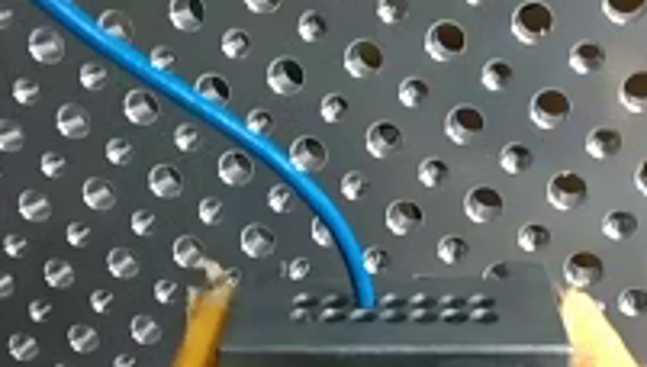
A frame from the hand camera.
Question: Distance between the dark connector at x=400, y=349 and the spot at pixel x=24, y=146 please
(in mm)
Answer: 181 mm

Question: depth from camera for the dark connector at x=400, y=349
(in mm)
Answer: 105 mm

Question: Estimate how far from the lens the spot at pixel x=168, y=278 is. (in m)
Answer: 0.262 m

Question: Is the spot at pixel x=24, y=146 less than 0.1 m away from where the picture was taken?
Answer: nope

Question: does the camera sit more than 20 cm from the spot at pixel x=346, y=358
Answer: nope

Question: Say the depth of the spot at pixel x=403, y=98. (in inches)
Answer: 9.0 in

